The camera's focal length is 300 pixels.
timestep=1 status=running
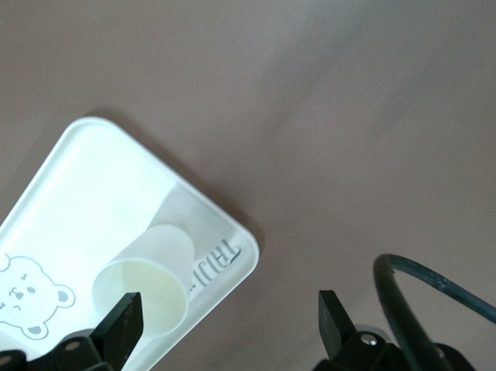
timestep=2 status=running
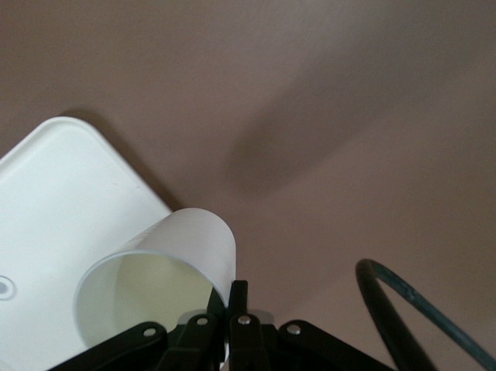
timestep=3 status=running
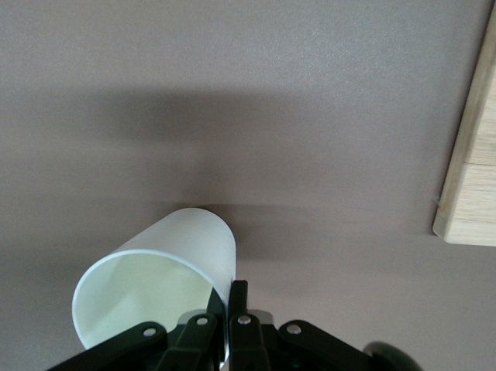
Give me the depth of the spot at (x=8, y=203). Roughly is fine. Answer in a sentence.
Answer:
The depth of the spot at (x=8, y=203) is 210mm.
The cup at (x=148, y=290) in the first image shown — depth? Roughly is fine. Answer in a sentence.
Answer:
Measured from the camera, the cup at (x=148, y=290) in the first image shown is 267mm away.
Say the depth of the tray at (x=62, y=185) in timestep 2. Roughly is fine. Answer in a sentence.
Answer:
The estimated depth of the tray at (x=62, y=185) in timestep 2 from the camera is 283mm.
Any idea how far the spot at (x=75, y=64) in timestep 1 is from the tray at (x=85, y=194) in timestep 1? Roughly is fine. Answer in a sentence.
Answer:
Measured in 3D, the distance from the spot at (x=75, y=64) in timestep 1 to the tray at (x=85, y=194) in timestep 1 is 120mm.
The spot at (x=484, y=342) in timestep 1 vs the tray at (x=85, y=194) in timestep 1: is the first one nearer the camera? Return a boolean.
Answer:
false
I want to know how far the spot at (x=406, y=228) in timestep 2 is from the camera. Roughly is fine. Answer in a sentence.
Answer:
The spot at (x=406, y=228) in timestep 2 lies at roughly 317mm from the camera.
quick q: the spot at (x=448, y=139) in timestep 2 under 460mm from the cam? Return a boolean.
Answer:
true
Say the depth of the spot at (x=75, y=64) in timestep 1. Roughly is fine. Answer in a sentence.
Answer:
The camera is separated from the spot at (x=75, y=64) in timestep 1 by 260mm.
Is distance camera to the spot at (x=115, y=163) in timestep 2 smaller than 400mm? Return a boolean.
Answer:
true
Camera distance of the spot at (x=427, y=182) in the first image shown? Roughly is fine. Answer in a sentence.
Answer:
The spot at (x=427, y=182) in the first image shown is at a depth of 284mm.
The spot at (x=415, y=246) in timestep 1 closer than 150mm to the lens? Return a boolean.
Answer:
false
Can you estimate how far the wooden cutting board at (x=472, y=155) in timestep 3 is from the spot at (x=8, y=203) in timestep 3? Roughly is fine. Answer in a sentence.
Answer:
The direct distance between the spot at (x=8, y=203) in timestep 3 and the wooden cutting board at (x=472, y=155) in timestep 3 works out to 309mm.
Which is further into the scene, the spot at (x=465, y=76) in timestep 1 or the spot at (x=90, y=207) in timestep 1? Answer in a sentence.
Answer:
Of the two, the spot at (x=465, y=76) in timestep 1 and the spot at (x=90, y=207) in timestep 1, the farther is the spot at (x=90, y=207) in timestep 1.
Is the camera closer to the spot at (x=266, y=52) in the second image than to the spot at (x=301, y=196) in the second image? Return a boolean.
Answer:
true
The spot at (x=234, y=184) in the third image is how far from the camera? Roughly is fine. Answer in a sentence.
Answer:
The distance from the camera to the spot at (x=234, y=184) in the third image is 201mm.
